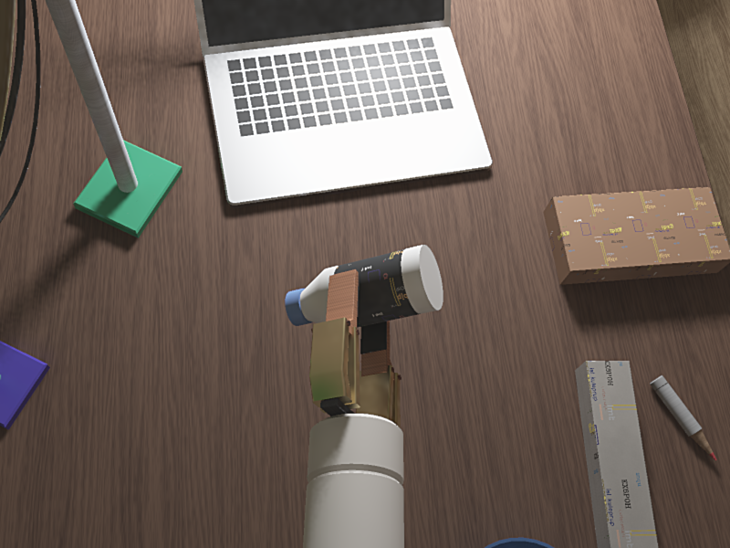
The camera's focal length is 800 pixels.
the surface at <622, 170> depth estimate ... 981 mm
camera-to-laptop located at <336, 96> distance ... 972 mm
viewer distance to the box located at <636, 235> ... 901 mm
the marker located at <681, 413> depth ... 846 mm
farther from viewpoint the surface at <350, 105> vs the bottle located at <378, 289> ... the surface at <350, 105>
depth reading for the surface at <609, 252> ... 889 mm
camera-to-surface at <726, 210> distance ... 1854 mm
camera-to-surface at <724, 191> distance ... 1874 mm
